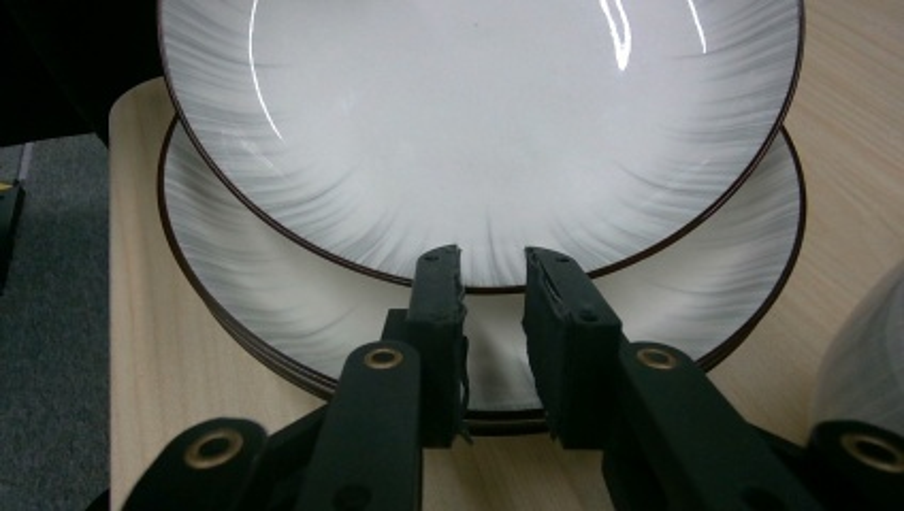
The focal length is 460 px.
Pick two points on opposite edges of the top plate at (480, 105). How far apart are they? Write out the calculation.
Physical size ~ 13.8 cm
Opposite edges: (199, 145), (764, 145)
Size in the image = 764 - 199 = 565 px
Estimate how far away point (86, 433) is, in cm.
71.9
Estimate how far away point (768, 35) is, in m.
0.126
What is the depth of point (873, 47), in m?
0.241
